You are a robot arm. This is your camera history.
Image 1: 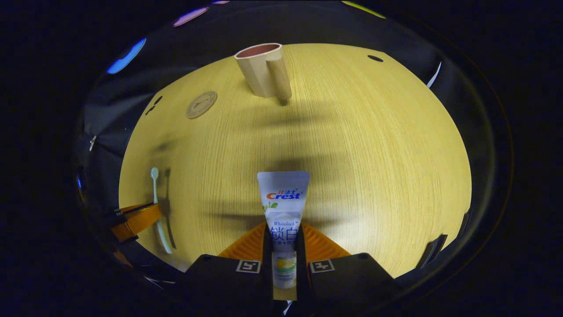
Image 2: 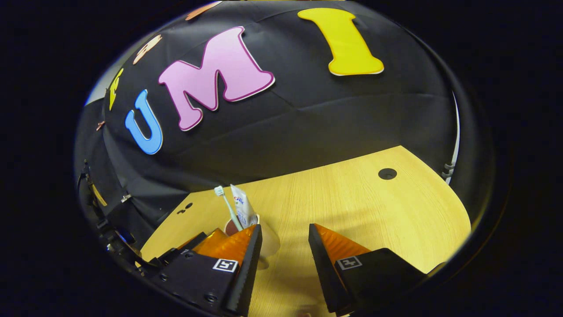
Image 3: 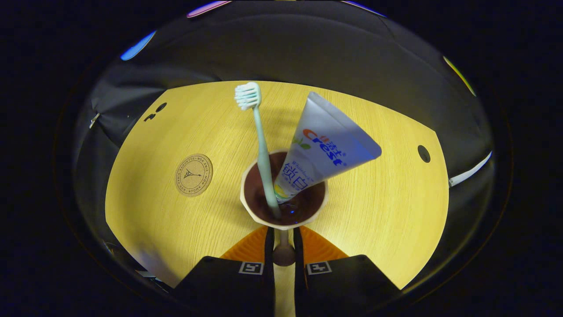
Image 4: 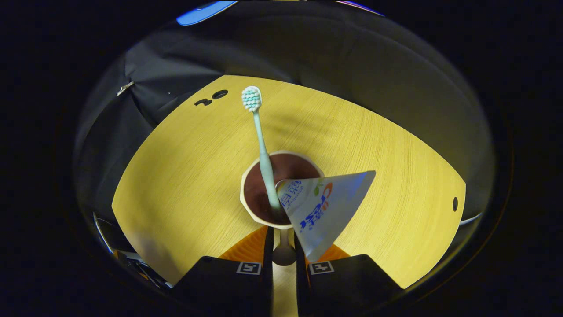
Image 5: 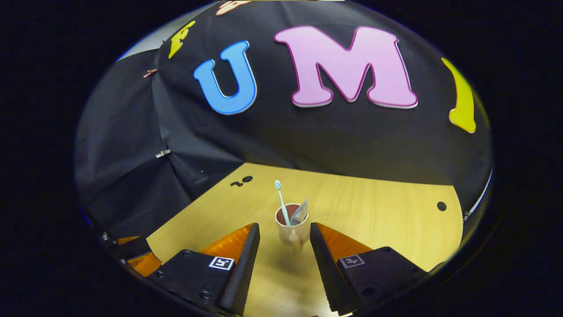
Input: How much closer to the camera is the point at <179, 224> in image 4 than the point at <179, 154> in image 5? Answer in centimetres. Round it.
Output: 51 cm
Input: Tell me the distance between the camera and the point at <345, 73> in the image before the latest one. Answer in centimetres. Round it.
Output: 24 cm
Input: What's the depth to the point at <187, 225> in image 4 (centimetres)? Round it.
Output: 20 cm
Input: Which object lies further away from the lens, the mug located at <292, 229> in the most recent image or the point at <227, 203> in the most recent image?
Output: the point at <227, 203> in the most recent image
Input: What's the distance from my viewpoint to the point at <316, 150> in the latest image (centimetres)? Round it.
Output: 52 cm
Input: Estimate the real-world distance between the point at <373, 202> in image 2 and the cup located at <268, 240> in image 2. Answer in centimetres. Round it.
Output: 25 cm
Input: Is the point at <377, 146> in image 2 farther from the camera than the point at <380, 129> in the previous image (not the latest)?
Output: yes
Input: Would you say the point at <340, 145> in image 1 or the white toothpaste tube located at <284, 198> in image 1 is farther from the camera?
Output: the point at <340, 145> in image 1
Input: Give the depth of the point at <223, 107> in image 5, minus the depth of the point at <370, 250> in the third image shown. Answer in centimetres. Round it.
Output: 35 cm
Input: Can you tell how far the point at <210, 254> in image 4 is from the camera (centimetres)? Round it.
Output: 18 cm
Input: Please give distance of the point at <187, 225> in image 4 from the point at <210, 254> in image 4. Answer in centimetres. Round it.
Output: 8 cm
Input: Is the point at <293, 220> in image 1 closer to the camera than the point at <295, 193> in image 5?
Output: yes
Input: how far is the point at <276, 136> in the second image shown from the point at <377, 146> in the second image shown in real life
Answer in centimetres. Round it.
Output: 36 cm
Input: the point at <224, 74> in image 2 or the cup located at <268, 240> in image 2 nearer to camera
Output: the cup located at <268, 240> in image 2
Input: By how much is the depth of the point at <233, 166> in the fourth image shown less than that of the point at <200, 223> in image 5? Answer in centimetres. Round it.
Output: 18 cm
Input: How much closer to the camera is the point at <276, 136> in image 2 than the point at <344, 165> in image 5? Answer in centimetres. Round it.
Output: 9 cm
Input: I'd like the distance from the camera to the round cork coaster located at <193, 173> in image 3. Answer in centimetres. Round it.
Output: 23 cm
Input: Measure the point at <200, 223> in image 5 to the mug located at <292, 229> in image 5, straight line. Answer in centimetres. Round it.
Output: 40 cm
